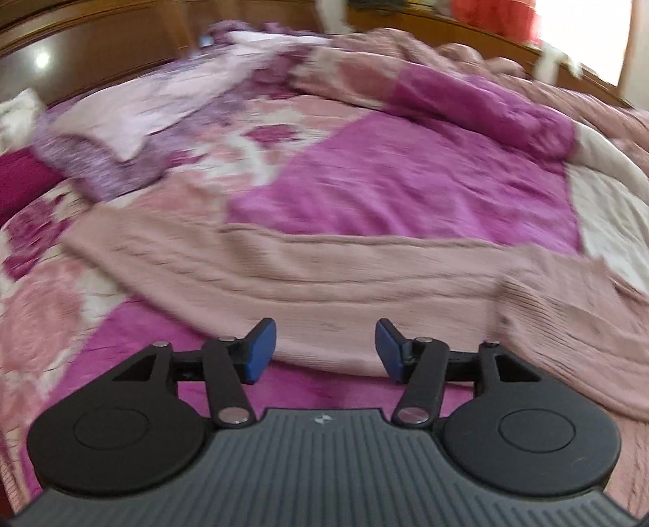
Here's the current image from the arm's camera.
[request] From the viewpoint of this shot, is the crumpled purple-white cloth located at (134, 134) under 0.2 m away?
[1] No
[2] Yes
[reply] 1
[request] farther from camera: the spot at pixel (381, 215) or the spot at pixel (348, 355)?
[1] the spot at pixel (381, 215)
[2] the spot at pixel (348, 355)
[reply] 1
[request] Which is further off, the spot at pixel (97, 107) or the spot at pixel (472, 468)?
[1] the spot at pixel (472, 468)
[2] the spot at pixel (97, 107)
[reply] 2
[request] What is the distance between the camera and the spot at pixel (229, 473)?
[1] 0.063 m
[2] 0.042 m
[reply] 2
